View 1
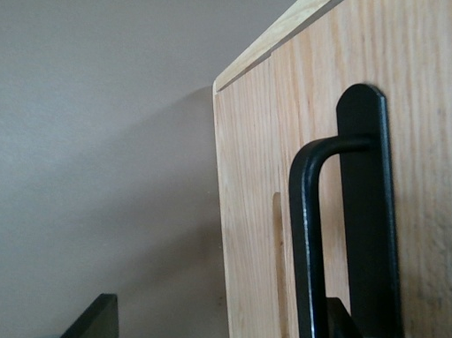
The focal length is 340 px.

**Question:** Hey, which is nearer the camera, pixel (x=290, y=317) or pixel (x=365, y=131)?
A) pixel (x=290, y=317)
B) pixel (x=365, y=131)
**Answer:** B

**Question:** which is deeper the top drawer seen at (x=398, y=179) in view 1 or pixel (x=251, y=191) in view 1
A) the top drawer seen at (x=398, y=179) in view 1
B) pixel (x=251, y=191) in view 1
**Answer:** B

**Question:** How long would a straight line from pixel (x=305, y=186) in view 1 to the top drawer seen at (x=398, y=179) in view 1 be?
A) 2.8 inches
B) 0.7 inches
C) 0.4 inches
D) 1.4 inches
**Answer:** D

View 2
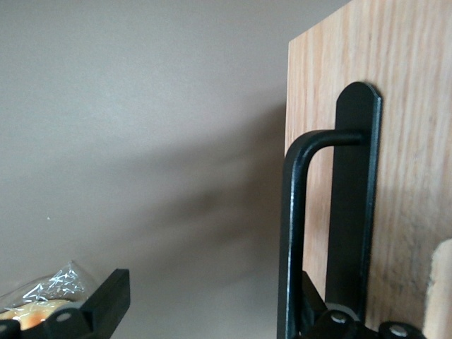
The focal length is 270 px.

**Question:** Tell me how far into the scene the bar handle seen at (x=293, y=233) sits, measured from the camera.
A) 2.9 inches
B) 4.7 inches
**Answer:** B

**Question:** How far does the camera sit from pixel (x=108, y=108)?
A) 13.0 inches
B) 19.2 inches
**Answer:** A

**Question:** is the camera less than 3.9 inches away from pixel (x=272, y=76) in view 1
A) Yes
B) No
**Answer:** B

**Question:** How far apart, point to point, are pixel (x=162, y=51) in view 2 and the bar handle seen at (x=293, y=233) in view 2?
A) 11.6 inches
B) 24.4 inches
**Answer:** A

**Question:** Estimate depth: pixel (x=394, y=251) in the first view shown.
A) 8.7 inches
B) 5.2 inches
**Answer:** B

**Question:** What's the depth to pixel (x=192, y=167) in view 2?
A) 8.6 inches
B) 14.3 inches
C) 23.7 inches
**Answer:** B

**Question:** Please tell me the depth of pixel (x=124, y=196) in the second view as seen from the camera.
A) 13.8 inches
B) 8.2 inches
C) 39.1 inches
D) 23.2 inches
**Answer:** A

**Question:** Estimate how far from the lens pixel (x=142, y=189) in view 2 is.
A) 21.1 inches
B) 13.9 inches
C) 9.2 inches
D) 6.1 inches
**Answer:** B

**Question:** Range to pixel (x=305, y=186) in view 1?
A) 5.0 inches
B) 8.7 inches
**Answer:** A

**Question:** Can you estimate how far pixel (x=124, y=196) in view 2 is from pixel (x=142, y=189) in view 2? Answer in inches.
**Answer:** 1.0 inches.

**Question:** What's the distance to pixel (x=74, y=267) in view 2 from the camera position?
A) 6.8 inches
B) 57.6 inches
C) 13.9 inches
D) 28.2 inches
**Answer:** C

